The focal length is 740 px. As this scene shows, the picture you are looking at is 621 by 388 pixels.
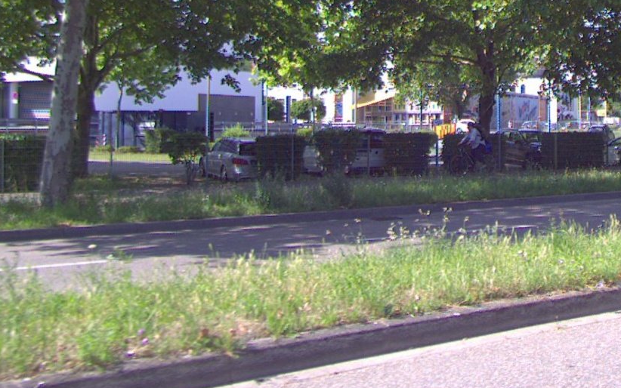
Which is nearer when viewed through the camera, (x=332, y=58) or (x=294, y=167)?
(x=294, y=167)

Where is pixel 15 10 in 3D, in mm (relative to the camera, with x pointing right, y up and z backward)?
(-6836, 4195, -18602)

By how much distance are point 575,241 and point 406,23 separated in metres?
24.2

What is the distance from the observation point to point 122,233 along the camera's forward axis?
38.2ft

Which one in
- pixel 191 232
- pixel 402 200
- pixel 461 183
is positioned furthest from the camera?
pixel 461 183

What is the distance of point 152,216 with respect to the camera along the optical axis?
12455 millimetres

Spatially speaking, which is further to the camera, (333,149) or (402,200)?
(333,149)

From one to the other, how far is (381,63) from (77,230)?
18254 millimetres

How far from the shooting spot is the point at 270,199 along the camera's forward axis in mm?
13575

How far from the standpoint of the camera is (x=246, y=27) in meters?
26.2

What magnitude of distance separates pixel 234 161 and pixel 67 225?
11.9 m

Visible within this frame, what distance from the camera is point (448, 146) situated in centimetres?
2505

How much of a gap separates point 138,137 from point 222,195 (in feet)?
114

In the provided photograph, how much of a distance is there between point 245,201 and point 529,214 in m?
4.90

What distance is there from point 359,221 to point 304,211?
1.59m

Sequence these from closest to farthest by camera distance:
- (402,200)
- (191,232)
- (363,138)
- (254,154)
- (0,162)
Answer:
(191,232), (402,200), (0,162), (254,154), (363,138)

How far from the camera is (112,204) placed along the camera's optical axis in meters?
13.0

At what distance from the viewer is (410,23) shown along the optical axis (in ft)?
95.8

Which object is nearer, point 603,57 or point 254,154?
point 254,154

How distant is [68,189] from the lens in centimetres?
1365

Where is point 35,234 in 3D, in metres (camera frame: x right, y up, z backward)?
(-3.86, -0.51, -11.67)

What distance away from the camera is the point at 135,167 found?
29.1 m

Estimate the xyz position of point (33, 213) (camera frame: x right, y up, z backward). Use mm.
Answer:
(-4142, -236, -12385)
